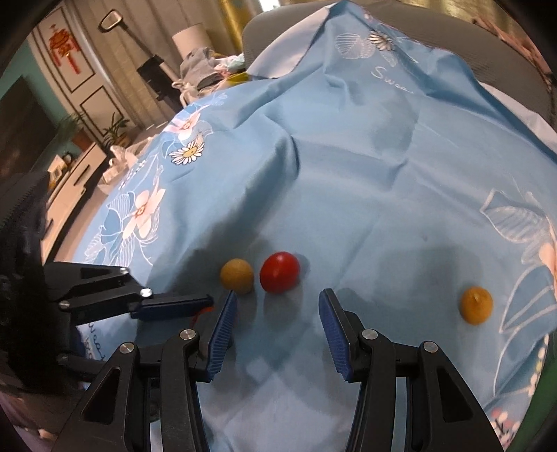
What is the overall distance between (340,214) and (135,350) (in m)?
0.17

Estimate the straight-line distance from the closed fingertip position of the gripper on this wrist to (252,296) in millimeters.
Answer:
33

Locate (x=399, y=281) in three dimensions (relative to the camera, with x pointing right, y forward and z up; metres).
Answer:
(0.085, 0.131, -0.030)

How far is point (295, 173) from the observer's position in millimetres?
198

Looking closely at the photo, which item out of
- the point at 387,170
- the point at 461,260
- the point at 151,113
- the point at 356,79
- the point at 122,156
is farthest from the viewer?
the point at 151,113

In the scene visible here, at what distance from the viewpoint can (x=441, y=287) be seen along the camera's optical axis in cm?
11.8

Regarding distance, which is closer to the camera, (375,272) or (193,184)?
(375,272)

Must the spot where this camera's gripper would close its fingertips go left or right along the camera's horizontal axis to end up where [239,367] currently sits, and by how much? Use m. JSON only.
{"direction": "left", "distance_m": 0.028}

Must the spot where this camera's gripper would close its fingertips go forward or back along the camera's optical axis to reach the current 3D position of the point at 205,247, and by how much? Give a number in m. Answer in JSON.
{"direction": "forward", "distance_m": 0.023}

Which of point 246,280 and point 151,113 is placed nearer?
point 246,280

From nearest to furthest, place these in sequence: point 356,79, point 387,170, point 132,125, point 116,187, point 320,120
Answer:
point 387,170 < point 320,120 < point 356,79 < point 116,187 < point 132,125

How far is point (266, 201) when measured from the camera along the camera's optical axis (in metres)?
0.18

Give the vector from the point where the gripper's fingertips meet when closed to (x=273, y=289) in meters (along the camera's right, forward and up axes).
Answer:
(-0.004, 0.012, 0.003)

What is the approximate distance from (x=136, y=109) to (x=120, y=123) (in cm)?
23.7

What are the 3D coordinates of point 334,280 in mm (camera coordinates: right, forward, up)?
(40, 146, -30)

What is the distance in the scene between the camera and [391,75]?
270 mm

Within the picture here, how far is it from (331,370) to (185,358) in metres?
0.09

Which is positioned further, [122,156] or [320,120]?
[122,156]

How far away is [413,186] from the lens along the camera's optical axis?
0.15 meters

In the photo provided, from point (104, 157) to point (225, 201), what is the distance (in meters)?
2.12

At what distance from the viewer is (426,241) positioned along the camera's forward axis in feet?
0.45

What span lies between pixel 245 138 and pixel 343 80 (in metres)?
0.19

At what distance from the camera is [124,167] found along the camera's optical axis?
60.8cm

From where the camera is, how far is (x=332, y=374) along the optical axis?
11.2 centimetres

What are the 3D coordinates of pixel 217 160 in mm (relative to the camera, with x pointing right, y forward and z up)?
(-73, 243, 95)

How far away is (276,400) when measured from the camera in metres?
0.11

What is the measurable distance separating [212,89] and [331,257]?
22.79 inches
